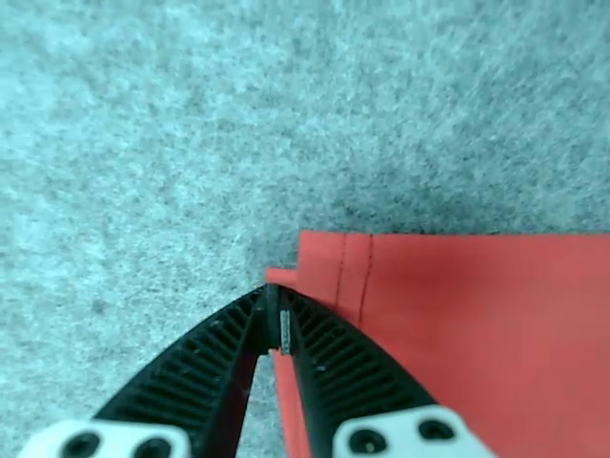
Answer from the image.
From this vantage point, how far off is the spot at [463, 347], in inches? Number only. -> 4.9
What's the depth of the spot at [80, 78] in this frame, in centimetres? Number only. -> 9.4
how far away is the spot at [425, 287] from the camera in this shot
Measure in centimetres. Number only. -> 11.7
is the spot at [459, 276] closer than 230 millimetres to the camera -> Yes.
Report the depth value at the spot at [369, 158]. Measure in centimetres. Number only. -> 10.2
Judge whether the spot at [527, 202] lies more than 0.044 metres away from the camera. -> Yes.
